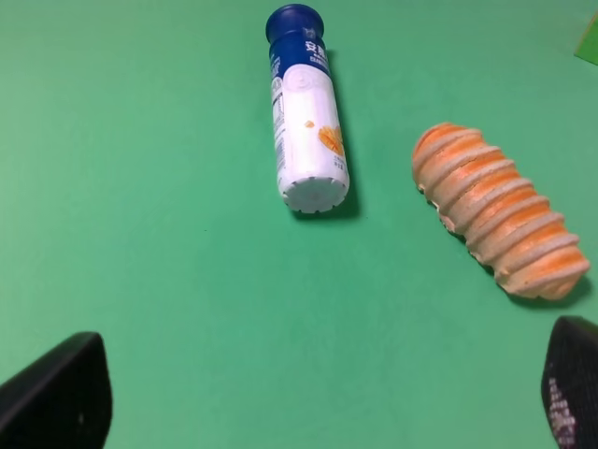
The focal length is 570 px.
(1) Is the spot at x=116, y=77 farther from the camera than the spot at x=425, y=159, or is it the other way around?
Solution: The spot at x=116, y=77, by depth.
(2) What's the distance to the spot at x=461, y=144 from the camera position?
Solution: It's roughly 34 cm from the lens.
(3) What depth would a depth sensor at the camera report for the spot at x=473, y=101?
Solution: Roughly 45 cm.
